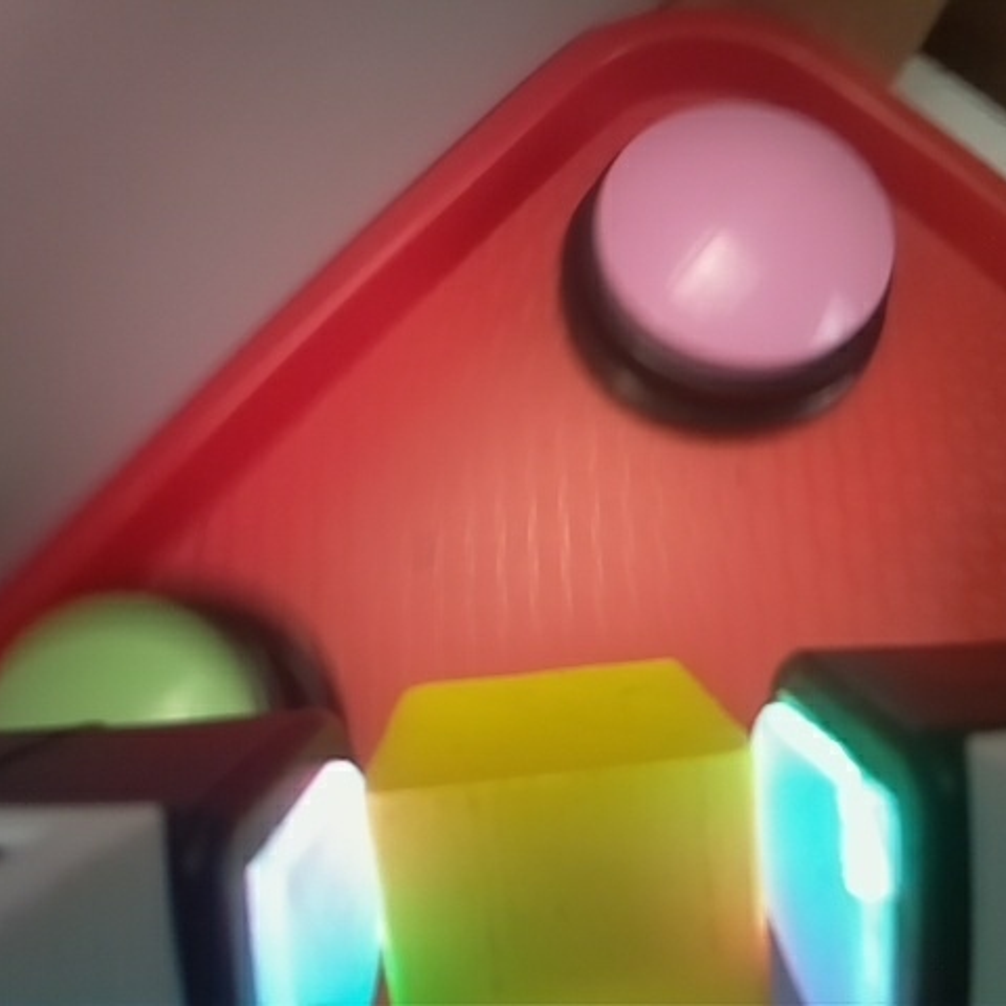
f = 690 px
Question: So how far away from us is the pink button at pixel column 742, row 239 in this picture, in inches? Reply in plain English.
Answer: Seen from the camera, the pink button at pixel column 742, row 239 lies at a depth of 6.3in.

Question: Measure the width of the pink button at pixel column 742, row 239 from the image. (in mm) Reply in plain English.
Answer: The real-world width of the pink button at pixel column 742, row 239 is close to 74mm.

